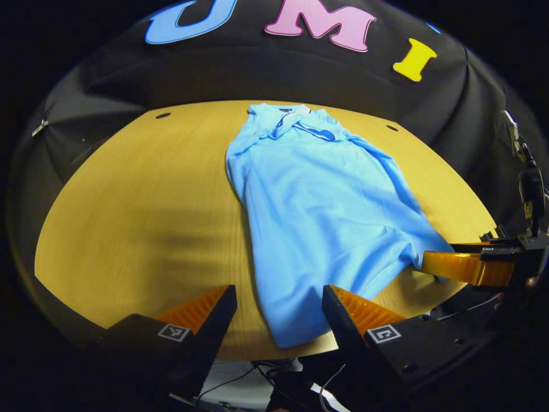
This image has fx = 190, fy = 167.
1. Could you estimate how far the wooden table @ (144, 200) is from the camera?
8.0 inches
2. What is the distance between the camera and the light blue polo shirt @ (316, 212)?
8.1 inches
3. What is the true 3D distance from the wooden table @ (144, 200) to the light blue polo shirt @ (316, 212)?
8.9 inches
